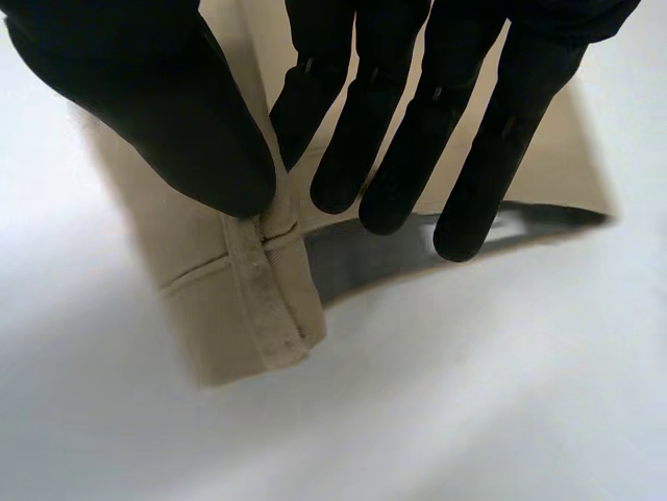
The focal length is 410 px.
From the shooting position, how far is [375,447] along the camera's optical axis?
24.0cm

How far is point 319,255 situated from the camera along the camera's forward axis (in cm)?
24.9

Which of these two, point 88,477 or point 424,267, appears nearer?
point 88,477

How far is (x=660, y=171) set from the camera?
1.195 ft

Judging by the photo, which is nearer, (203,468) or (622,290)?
(203,468)

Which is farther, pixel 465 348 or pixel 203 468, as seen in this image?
pixel 465 348

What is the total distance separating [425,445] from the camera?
247 mm

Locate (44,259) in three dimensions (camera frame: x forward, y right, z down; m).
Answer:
(0.216, -0.151, 0.007)

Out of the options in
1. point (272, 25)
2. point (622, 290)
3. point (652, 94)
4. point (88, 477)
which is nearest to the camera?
point (88, 477)

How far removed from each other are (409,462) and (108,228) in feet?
0.720

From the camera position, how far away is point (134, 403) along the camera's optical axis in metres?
0.215

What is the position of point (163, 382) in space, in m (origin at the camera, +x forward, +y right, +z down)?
(0.219, -0.089, 0.073)

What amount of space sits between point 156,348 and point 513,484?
0.763ft

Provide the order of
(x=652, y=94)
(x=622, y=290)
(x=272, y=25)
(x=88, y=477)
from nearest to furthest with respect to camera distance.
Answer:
1. (x=88, y=477)
2. (x=272, y=25)
3. (x=622, y=290)
4. (x=652, y=94)

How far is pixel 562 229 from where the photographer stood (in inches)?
11.55

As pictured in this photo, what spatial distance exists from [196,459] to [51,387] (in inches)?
3.26

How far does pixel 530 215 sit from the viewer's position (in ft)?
0.949

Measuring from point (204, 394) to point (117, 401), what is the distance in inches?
1.74

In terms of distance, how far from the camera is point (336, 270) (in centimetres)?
25.0

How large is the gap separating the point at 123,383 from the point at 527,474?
0.250 m

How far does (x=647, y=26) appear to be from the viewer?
1.490 ft

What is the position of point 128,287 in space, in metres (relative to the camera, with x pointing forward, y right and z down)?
(0.222, -0.109, 0.022)

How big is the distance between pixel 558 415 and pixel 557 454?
24 mm
